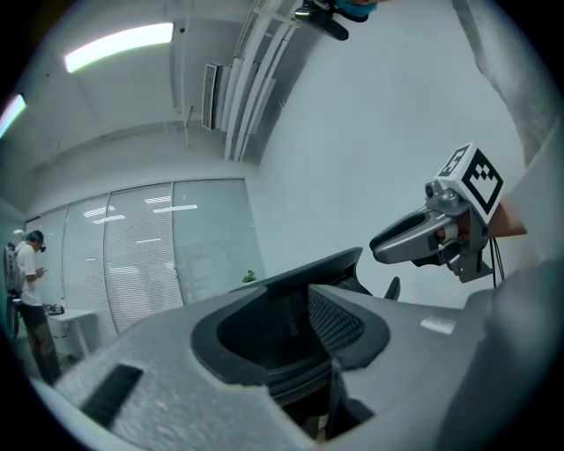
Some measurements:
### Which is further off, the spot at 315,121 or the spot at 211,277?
The spot at 211,277 is the farther one.

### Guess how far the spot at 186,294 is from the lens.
The depth is 5 feet.

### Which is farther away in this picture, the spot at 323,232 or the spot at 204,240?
Looks like the spot at 204,240.

